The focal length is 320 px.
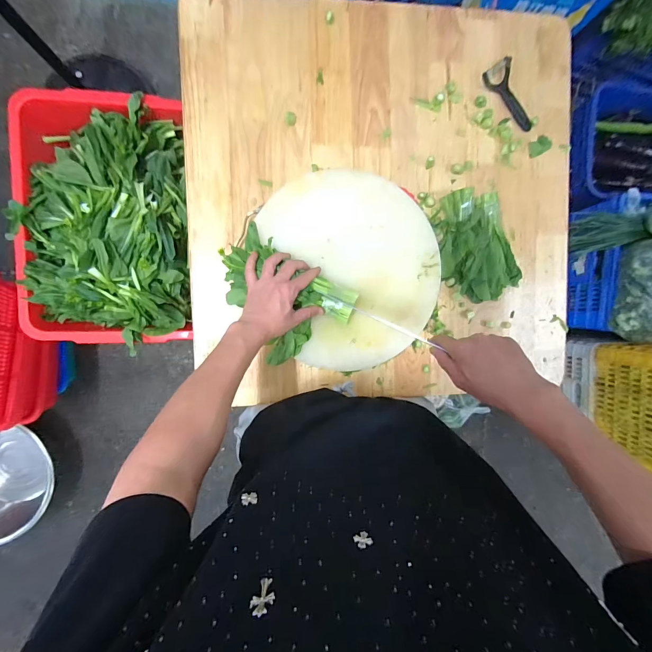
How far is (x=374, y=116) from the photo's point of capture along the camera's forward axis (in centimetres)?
62.2

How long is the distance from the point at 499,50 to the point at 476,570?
870 mm

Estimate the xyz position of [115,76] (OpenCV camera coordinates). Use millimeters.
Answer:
(-804, -952, 1215)

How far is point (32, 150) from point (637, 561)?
119.2 centimetres

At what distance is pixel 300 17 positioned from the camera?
592 mm

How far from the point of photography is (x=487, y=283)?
0.604m

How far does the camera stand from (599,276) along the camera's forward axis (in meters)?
1.142

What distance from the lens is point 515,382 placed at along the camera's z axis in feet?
1.206

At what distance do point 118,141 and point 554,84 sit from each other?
0.945m

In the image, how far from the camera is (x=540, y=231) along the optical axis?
2.223 ft

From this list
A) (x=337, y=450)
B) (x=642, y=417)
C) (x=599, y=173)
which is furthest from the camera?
(x=599, y=173)

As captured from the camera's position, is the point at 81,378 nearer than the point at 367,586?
No

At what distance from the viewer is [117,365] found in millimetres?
1332

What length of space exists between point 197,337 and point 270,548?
0.454 metres

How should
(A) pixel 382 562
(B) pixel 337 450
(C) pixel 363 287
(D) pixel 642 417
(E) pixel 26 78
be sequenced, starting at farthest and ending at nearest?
(E) pixel 26 78 > (D) pixel 642 417 > (C) pixel 363 287 > (B) pixel 337 450 > (A) pixel 382 562

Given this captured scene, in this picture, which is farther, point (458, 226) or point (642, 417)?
point (642, 417)

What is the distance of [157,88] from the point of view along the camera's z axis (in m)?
1.273

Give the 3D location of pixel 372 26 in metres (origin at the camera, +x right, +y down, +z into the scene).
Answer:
(0.089, -0.577, 0.614)

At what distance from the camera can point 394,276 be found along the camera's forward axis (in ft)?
1.989

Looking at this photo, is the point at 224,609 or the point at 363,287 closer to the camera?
the point at 224,609

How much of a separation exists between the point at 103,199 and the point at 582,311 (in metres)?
1.551

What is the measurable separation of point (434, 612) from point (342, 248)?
50.9 centimetres

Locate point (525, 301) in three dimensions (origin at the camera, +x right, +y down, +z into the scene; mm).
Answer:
(425, -51, 680)
